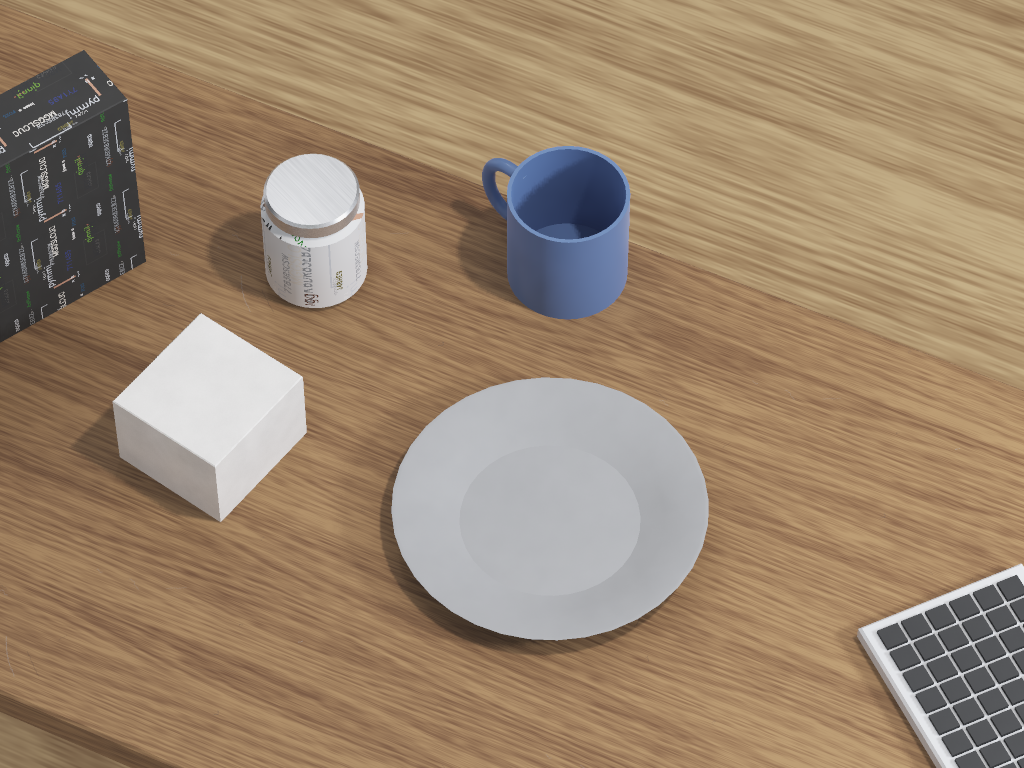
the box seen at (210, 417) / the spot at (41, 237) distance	0.6 ft
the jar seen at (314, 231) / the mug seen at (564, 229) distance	0.7 ft
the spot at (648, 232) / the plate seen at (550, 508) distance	4.0 ft
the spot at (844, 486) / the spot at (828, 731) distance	0.7 ft
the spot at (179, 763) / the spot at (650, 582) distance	1.2 ft
